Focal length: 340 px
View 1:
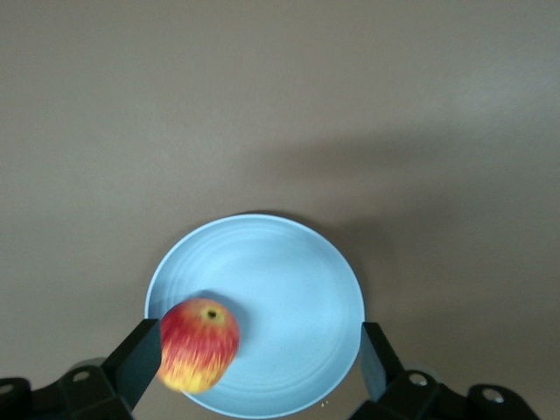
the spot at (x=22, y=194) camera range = 31.6 cm
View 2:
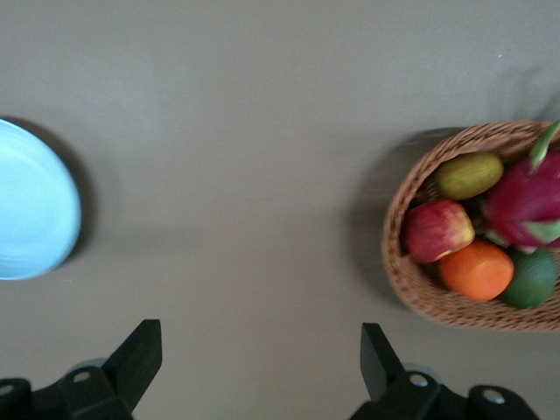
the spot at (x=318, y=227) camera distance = 43.5 cm
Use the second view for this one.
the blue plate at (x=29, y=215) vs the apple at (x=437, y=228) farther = The blue plate
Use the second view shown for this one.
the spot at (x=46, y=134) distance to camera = 39.6 cm
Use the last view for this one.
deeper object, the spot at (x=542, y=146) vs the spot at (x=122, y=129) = The spot at (x=122, y=129)
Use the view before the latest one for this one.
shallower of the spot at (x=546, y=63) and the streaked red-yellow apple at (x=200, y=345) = The streaked red-yellow apple at (x=200, y=345)
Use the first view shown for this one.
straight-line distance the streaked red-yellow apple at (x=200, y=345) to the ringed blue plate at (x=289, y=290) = 9.9 cm
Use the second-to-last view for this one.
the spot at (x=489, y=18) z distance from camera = 28.8 cm
